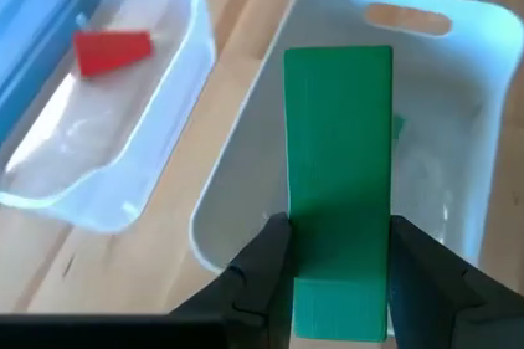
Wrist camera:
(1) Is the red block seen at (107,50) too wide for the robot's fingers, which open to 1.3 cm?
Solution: Yes
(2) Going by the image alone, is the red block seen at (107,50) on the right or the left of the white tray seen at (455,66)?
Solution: Left
